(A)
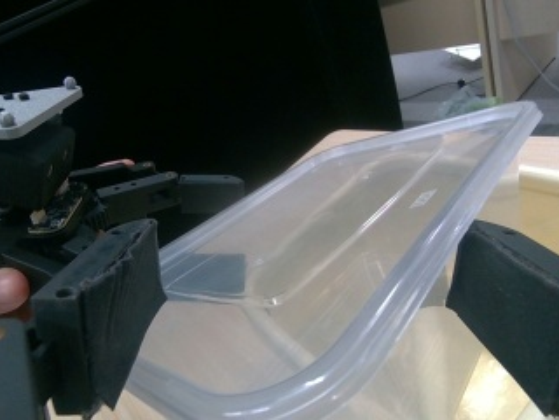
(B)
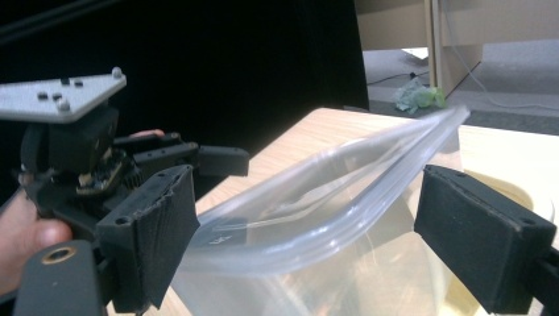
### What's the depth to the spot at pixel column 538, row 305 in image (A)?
About 6.9 centimetres

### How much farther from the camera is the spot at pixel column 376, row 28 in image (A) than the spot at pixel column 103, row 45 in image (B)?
44.9 centimetres

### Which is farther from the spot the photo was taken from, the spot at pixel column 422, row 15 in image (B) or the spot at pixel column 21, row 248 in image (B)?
The spot at pixel column 422, row 15 in image (B)

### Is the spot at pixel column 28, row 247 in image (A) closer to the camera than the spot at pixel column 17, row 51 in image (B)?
Yes

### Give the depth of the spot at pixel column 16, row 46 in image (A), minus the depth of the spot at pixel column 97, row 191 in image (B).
66.7 centimetres

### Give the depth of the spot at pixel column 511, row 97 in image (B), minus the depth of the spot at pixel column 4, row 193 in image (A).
138.7 centimetres

